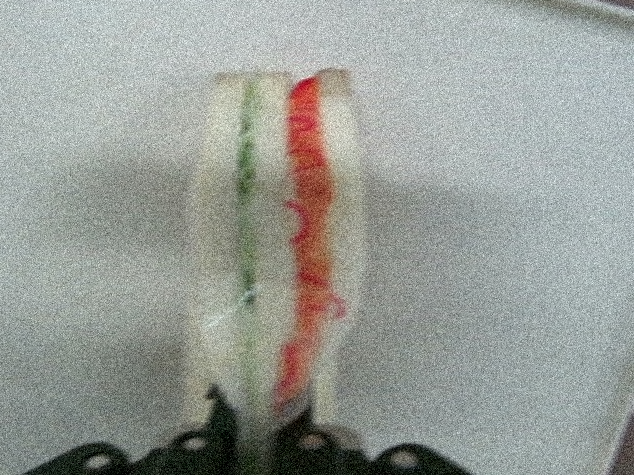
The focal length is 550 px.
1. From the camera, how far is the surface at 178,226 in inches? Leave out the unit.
8.5
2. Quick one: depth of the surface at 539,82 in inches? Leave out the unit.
8.8
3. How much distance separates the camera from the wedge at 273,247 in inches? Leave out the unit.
5.7
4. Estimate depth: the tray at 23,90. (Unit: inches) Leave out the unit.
7.5
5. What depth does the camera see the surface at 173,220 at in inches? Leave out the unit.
8.4
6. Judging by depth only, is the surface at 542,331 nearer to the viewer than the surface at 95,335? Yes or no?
No
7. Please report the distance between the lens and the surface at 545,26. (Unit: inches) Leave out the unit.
8.5
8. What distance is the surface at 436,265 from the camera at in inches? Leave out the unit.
9.4
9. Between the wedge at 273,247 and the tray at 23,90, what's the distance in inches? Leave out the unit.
4.6
